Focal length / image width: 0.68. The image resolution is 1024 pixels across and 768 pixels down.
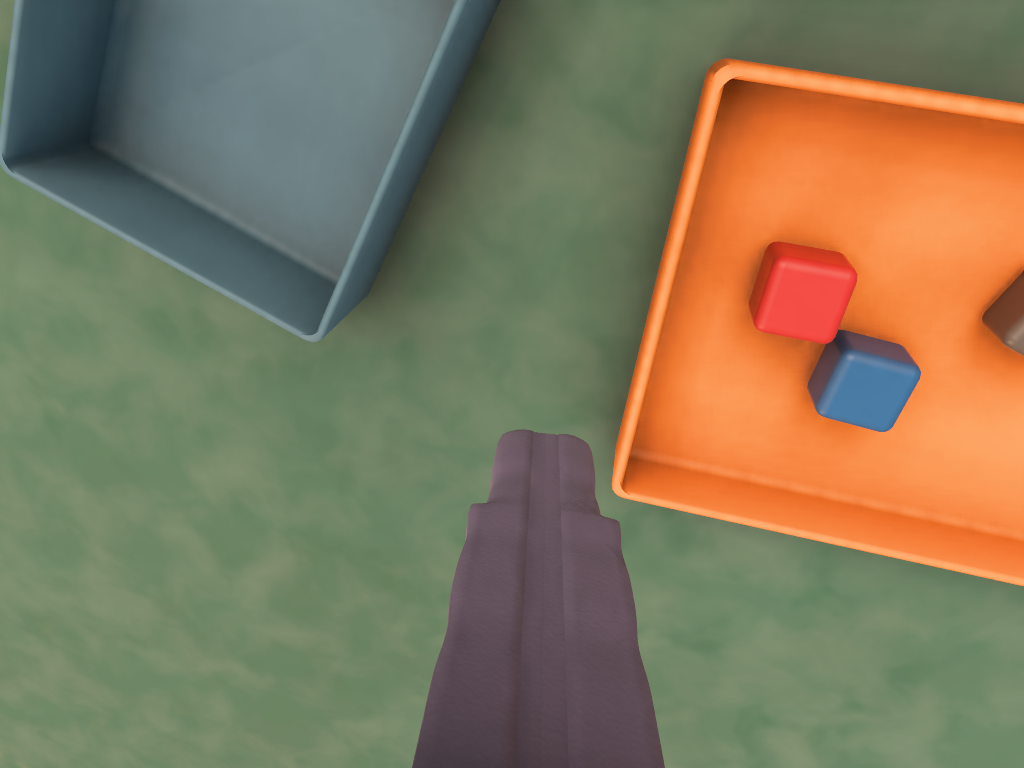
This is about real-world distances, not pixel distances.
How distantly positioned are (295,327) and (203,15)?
0.478ft

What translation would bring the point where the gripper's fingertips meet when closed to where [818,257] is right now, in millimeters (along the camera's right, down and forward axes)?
(121, -72, 128)

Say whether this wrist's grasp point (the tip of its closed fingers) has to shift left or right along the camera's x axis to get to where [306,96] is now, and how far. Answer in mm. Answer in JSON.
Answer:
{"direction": "left", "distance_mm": 102}

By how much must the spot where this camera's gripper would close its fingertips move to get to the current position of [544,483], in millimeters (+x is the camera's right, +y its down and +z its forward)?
(-1, 1, -28)

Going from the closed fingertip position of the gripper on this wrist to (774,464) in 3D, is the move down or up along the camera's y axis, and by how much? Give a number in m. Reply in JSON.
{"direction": "down", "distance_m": 0.023}

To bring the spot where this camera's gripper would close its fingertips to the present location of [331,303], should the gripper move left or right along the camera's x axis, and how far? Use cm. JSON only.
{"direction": "left", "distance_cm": 8.6}

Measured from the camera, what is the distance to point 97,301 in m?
0.405

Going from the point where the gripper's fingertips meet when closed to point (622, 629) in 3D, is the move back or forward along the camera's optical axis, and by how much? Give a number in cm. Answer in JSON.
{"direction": "back", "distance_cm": 6.8}

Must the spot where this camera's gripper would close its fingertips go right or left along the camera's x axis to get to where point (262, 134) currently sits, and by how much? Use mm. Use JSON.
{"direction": "left", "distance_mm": 126}

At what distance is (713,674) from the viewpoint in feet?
1.472

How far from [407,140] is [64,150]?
18.7 centimetres

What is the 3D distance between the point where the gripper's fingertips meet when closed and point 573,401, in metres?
0.211

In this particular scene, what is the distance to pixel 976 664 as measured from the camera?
407 millimetres

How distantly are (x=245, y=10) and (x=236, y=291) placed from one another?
12.4cm

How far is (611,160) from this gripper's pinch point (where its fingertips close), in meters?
0.195

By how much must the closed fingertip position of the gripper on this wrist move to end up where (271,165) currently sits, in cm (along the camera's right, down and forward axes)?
(-12.4, -12.5, 17.6)

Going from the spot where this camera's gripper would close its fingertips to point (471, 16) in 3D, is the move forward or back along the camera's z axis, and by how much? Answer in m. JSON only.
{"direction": "forward", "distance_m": 0.094}

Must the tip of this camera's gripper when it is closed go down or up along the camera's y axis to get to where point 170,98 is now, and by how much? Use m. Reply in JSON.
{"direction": "up", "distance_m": 0.156}

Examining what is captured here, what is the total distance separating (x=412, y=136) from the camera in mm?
274

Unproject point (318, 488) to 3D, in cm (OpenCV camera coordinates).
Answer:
(-12.0, 6.5, 43.9)
